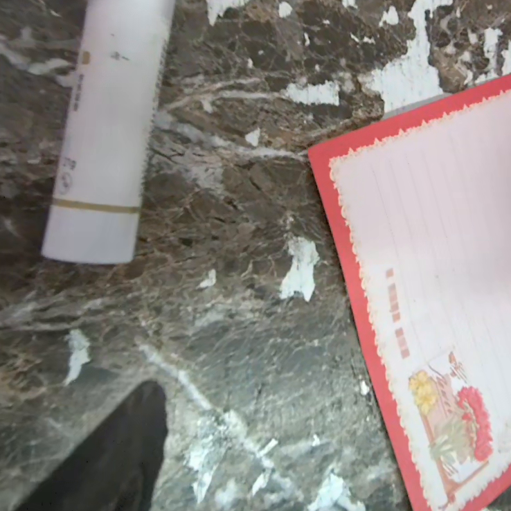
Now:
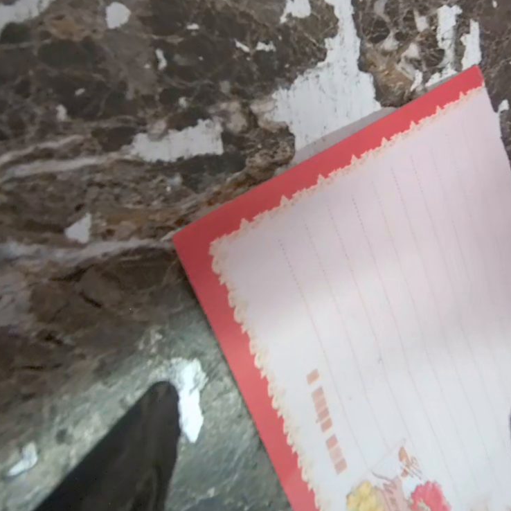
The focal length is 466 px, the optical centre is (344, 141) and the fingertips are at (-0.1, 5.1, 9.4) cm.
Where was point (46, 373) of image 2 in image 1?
[226, 225]
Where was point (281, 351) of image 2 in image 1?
[370, 246]
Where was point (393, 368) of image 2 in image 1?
[446, 285]
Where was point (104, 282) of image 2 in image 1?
[264, 174]
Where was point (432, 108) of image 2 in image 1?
[479, 98]
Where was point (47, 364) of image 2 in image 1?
[227, 219]
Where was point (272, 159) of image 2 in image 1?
[369, 115]
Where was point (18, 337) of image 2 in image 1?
[213, 197]
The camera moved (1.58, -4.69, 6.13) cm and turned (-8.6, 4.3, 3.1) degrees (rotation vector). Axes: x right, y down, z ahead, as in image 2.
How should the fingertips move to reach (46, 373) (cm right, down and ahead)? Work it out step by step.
In image 1: (226, 225)
Lens distortion: small
With the camera's turn undone = (226, 225) rotated by (8.6, -4.3, -3.1) degrees = (193, 162)
Disparity in y = 162 - 373 = -211 px
Pixels from centre = 162 - 141 = 21 px
Depth = (focal length * move down - pixels from centre * move ahead) / disparity = (466 * (-4.69) - 21 * 6.13) / (-211) = (-2185.54 - 128.73) / (-211) = -2314.27 / (-211) = 11.0 cm
Right of the camera: about -7.0 cm
Down from the camera: about 5.1 cm
Offset = (right, down, depth) - fingertips = (-7.0, 5.1, 11.0) - (-0.1, 5.1, 9.4) = (-6.9, 0.0, 1.6) cm
Would the fingertips close on that exact spot? no
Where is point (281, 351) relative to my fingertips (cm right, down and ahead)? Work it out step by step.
In image 1: (370, 246)
Lens distortion: small
With the camera's turn undone = (370, 246) rotated by (8.6, -4.3, -3.1) degrees = (338, 174)
Disparity in y = 174 - 351 = -177 px
Pixels from centre = 174 - 141 = 33 px
Depth = (focal length * move down - pixels from centre * move ahead) / disparity = (466 * (-4.69) - 33 * 6.13) / (-177) = (-2185.54 - 202.29) / (-177) = -2387.83 / (-177) = 13.5 cm
Right of the camera: about -1.8 cm
Down from the camera: about 5.7 cm
Offset = (right, down, depth) - fingertips = (-1.8, 5.7, 13.5) - (-0.1, 5.1, 9.4) = (-1.7, 0.6, 4.1) cm
Would the fingertips close on that exact spot? no
